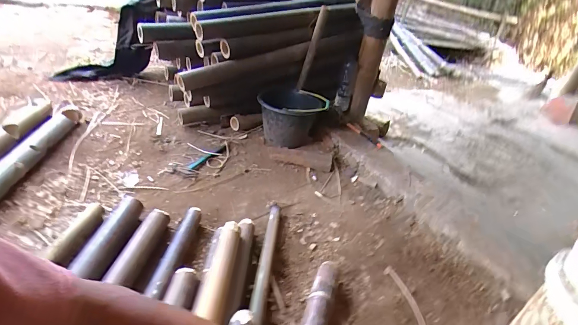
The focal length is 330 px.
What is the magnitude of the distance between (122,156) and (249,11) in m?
0.75

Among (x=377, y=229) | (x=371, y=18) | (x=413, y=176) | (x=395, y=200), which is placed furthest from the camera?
(x=371, y=18)

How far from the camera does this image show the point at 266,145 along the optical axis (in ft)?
4.98

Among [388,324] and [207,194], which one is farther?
[207,194]

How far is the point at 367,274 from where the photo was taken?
993mm

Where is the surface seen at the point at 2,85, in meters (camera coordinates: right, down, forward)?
(-1.334, -0.360, 1.542)

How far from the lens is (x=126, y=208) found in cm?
104.8

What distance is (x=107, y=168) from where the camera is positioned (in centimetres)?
120.0

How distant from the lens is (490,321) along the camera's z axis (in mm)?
924

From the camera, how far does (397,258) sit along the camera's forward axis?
104.7cm

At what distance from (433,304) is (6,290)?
0.98 metres

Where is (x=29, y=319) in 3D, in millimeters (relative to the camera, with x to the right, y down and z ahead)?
(-177, 107, 226)

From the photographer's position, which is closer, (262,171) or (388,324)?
(388,324)

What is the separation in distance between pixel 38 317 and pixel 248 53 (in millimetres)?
1364

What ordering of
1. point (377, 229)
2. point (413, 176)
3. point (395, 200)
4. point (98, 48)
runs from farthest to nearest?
point (98, 48), point (413, 176), point (395, 200), point (377, 229)

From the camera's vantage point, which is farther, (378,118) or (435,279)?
(378,118)

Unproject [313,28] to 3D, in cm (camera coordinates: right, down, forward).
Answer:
(12.4, -67.1, 166.5)

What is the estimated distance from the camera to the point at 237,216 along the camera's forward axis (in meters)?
1.11

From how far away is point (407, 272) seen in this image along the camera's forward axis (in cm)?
101.1

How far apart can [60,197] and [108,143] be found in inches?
12.80

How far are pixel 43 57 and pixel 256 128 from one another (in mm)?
1344

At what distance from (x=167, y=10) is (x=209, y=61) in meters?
0.35

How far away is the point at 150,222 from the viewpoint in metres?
0.99
